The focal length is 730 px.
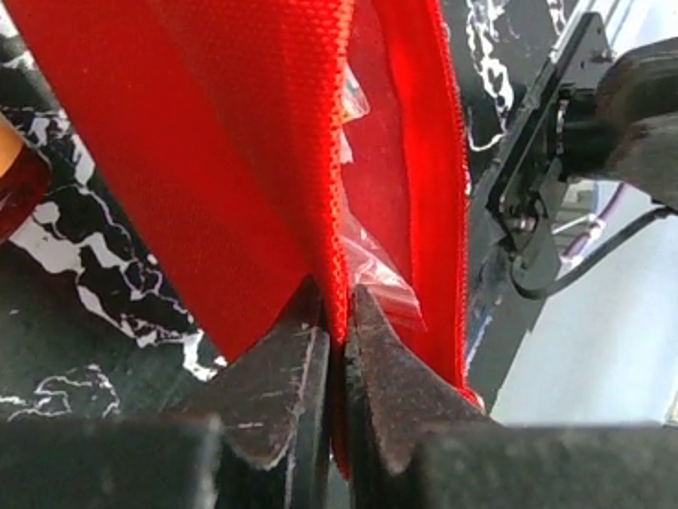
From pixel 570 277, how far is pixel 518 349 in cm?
7.4

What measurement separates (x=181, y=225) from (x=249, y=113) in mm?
54

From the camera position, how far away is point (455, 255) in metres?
0.178

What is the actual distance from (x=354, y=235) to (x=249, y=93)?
0.077 m

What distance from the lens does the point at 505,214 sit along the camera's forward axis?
1.444 ft

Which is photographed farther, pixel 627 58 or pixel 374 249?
pixel 374 249

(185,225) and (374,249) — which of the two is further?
(374,249)

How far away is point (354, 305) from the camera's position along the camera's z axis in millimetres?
125

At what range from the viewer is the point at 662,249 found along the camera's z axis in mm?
729

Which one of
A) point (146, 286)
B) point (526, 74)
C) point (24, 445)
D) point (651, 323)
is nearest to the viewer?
point (24, 445)

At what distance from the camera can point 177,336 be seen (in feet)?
0.869

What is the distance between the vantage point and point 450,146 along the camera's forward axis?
171 millimetres

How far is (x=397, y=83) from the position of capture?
6.64 inches

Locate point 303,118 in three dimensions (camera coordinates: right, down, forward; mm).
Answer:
(-5, -18, 96)

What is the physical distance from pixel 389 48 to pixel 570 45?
0.381m

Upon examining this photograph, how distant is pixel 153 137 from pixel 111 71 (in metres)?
0.014

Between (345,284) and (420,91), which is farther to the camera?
(420,91)

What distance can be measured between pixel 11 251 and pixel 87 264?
0.083ft

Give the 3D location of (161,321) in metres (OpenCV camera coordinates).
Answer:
(-0.063, 0.024, 0.259)

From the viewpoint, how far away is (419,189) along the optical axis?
6.95 inches

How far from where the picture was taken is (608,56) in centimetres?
52.8

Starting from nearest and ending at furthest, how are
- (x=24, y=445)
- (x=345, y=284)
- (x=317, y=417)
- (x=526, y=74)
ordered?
(x=24, y=445), (x=317, y=417), (x=345, y=284), (x=526, y=74)

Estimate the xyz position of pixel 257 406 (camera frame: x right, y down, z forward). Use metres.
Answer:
(-0.009, 0.017, 0.083)
